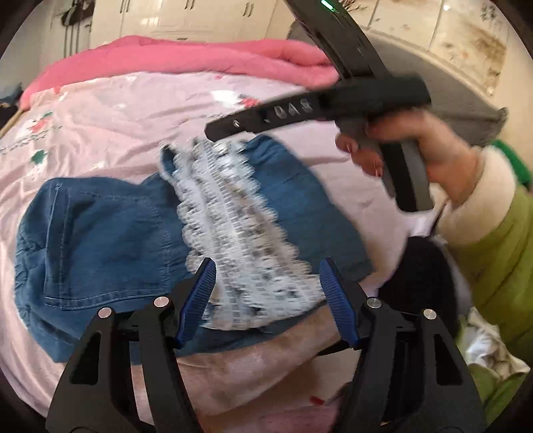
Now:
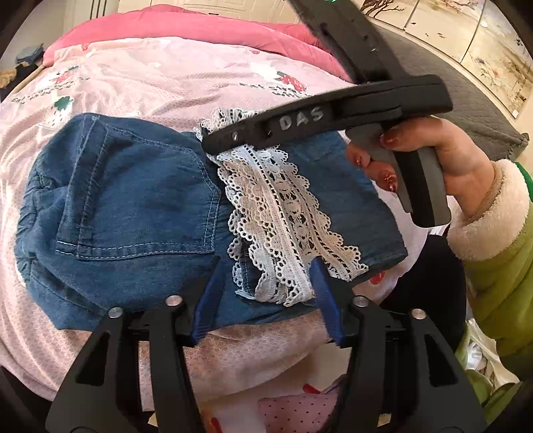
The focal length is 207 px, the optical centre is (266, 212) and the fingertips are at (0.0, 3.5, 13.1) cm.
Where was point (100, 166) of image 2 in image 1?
[67, 230]
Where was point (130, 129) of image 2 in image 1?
[91, 188]
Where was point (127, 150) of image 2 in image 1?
[90, 209]
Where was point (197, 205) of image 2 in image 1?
[152, 252]
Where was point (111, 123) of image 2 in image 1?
[74, 186]
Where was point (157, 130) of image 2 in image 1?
[115, 185]
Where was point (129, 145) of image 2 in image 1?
[91, 204]
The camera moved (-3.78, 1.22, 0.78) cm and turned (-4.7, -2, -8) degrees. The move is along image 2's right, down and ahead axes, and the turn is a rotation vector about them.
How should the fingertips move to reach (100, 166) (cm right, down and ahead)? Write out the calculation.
In image 1: (67, 230)
Lens distortion: too large to triangulate
Depth by eye ≈ 9.3 cm
Right of the camera ≈ -10.1 cm
Down from the camera ≈ -2.8 cm
Offset = (right, down, depth) − fingertips = (-10.1, -2.8, 9.3) − (0.0, 3.5, 13.1) = (-10.1, -6.3, -3.8) cm
Between the fingers? no
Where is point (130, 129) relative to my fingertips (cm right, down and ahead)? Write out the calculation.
In image 1: (91, 188)
Lens distortion: too large to triangulate
Depth by eye ≈ 12.7 cm
Right of the camera ≈ -10.8 cm
Down from the camera ≈ -6.6 cm
Offset = (right, down, depth) − fingertips = (-10.8, -6.6, 12.7) − (0.0, 3.5, 13.1) = (-10.8, -10.1, -0.4) cm
Between the fingers? no
